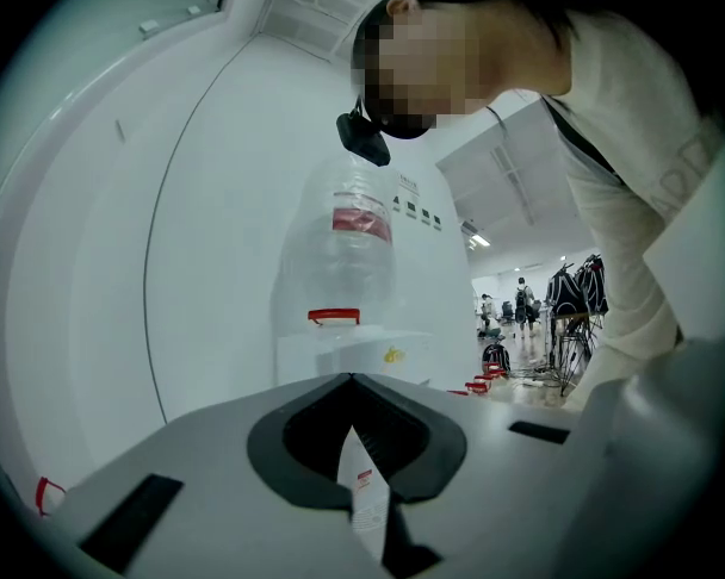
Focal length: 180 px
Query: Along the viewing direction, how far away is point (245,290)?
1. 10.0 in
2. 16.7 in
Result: 2
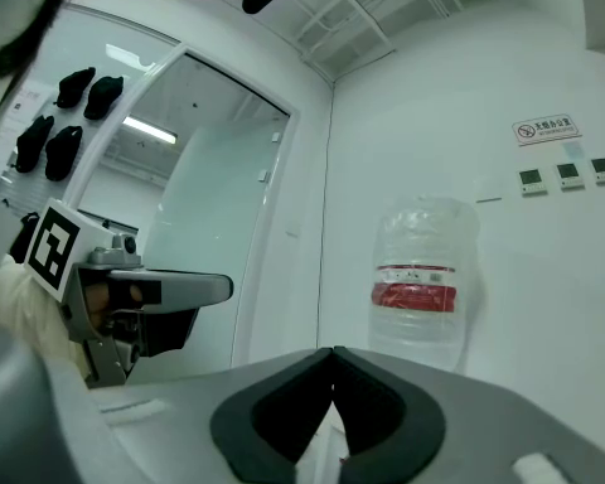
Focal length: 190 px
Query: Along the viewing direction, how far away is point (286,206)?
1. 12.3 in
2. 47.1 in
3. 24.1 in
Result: 2
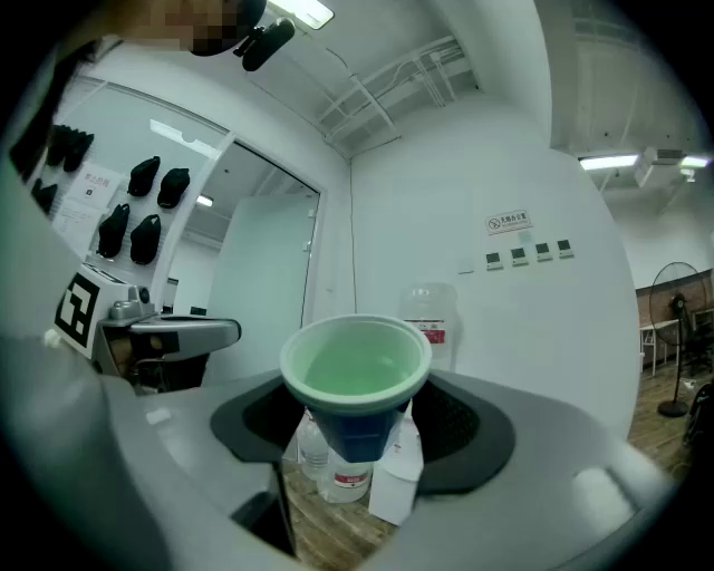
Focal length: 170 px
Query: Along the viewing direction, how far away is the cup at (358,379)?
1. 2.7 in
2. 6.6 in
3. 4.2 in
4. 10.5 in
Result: 3
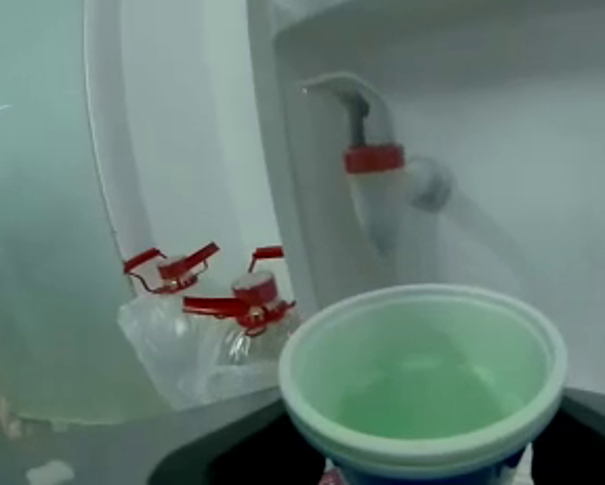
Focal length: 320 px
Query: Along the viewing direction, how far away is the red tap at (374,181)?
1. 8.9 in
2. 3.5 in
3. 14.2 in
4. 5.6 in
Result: 4
